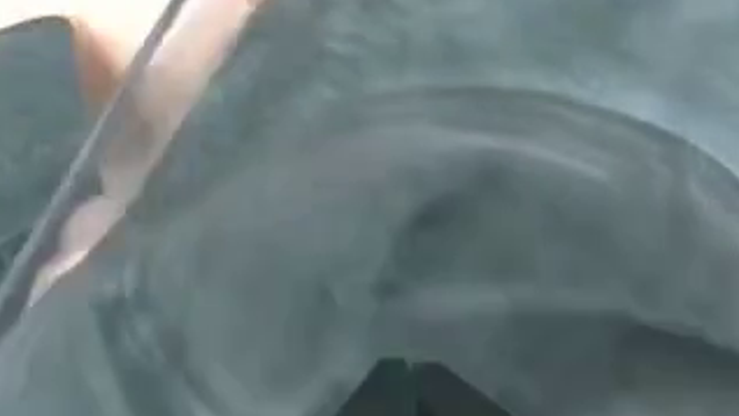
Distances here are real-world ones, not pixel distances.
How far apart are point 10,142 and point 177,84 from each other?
0.048 meters

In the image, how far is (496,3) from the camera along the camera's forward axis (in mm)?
157

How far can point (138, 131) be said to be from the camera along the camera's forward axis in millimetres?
213

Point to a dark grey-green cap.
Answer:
[535,145]

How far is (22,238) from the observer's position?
0.697ft

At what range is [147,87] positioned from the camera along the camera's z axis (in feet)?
0.689

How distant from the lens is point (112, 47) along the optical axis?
0.679 feet

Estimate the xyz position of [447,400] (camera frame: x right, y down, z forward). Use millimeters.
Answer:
(9, 23, 89)

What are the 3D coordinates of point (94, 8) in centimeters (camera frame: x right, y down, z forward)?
(-7.4, -5.3, 20.4)

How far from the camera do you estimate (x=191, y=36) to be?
8.10 inches

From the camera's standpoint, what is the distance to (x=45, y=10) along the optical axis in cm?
20.4

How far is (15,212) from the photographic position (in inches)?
8.19
